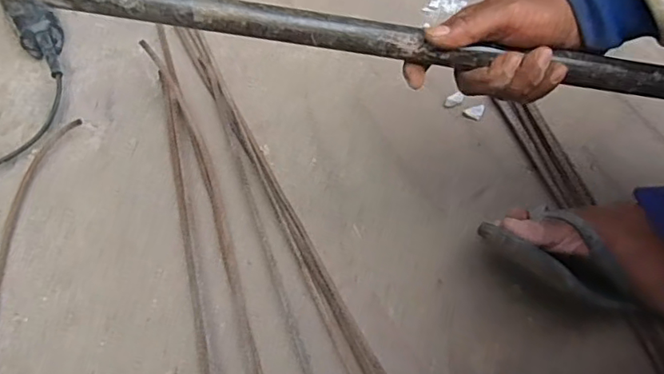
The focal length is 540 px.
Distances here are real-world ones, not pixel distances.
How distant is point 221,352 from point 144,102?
0.349m

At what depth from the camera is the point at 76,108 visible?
702mm

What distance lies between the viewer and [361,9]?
0.792m

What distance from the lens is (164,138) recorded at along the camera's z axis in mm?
692

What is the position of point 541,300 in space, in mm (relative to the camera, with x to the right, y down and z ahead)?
(232, 125, 622)

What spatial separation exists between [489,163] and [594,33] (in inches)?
11.51

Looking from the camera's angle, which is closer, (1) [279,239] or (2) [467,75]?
(2) [467,75]

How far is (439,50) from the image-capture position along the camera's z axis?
1.364 ft

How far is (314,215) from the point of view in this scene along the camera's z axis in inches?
25.46

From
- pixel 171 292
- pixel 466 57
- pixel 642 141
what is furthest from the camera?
pixel 642 141

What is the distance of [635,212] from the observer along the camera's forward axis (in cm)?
56.5

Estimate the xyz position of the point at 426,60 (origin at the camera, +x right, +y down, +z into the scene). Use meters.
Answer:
(0.074, -0.099, 0.423)

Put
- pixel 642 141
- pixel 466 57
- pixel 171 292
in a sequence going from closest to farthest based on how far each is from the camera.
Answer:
1. pixel 466 57
2. pixel 171 292
3. pixel 642 141

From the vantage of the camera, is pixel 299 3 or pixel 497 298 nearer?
pixel 497 298

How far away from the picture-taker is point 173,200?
657 mm

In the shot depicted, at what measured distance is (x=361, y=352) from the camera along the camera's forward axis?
58.1 centimetres

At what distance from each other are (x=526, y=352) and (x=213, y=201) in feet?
1.266

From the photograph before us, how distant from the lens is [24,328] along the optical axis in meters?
0.587

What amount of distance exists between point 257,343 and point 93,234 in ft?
0.768

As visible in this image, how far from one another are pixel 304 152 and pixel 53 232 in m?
0.315

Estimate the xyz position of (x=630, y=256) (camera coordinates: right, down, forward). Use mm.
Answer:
(292, 67, 551)

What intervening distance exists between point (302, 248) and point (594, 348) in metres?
0.332

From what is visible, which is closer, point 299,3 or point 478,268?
point 478,268
